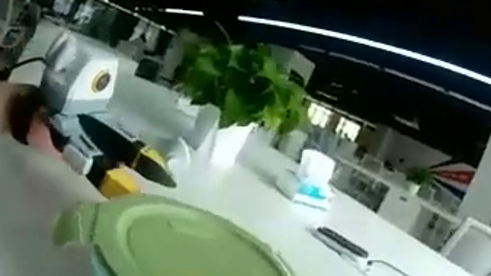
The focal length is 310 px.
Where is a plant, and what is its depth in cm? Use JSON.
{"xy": [237, 79], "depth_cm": 69.1}
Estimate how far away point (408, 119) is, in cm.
485.6
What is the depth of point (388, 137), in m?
5.087
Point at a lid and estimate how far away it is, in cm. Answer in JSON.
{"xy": [153, 243], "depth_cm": 20.2}
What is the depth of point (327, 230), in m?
0.589
